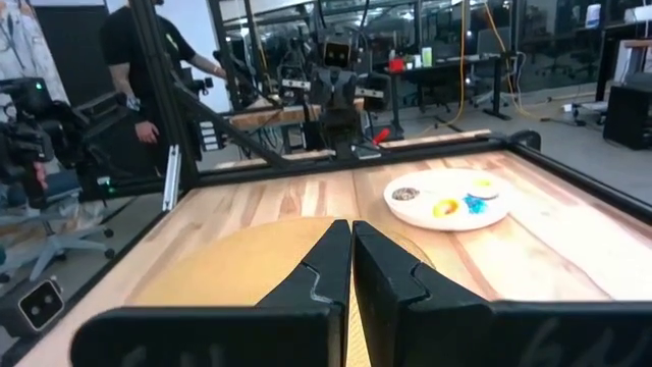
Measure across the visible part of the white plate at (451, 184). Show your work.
True span: about 18.4 cm
Edges: (385, 200), (509, 200)
Span in pixels = 509 - 385 = 124 px
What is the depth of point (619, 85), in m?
2.970
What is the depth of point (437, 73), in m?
4.810
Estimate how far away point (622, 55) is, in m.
3.489
